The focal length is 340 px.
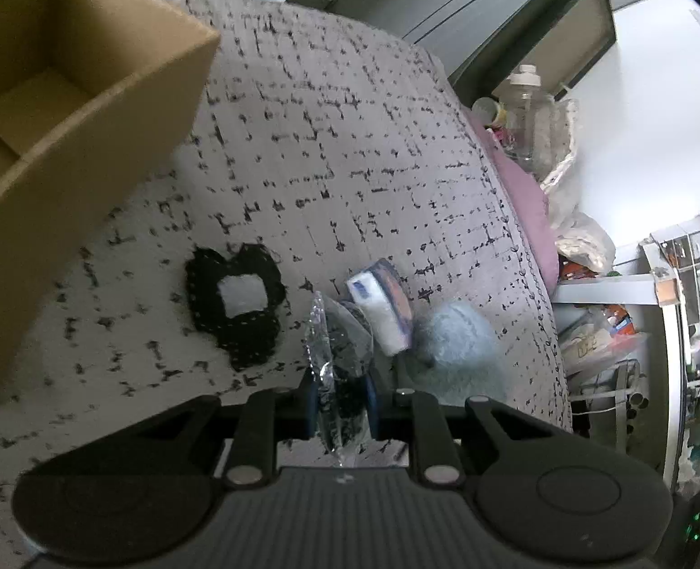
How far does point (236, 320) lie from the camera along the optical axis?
0.172 meters

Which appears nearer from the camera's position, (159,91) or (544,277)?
(159,91)

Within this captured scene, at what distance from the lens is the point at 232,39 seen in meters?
0.235

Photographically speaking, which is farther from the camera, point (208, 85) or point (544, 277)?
point (544, 277)

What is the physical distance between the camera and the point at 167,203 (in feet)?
0.586

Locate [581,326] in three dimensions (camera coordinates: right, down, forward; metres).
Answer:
(0.596, 0.101, 0.716)

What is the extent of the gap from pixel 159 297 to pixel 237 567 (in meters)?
0.159

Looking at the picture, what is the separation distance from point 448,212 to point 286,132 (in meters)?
0.188

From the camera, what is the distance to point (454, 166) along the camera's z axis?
37.6cm

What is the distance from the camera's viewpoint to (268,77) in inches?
9.87

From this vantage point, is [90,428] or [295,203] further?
[295,203]

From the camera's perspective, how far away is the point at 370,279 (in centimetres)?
19.0

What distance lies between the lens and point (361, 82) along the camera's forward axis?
321 millimetres

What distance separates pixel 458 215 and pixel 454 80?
373 mm

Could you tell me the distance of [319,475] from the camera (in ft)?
0.192

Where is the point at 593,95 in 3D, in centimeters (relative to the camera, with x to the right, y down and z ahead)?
(66.9, -52.4, 63.2)

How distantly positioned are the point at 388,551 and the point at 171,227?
0.631 feet

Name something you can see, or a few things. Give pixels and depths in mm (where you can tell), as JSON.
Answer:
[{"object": "clear plastic packet", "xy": [336, 356]}, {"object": "fluffy grey-blue plush", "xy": [456, 351], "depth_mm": 201}, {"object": "open cardboard box", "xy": [98, 112], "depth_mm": 78}, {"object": "patterned bedspread", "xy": [347, 152], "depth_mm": 281}, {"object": "white tissue pack", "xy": [383, 306], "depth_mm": 188}]
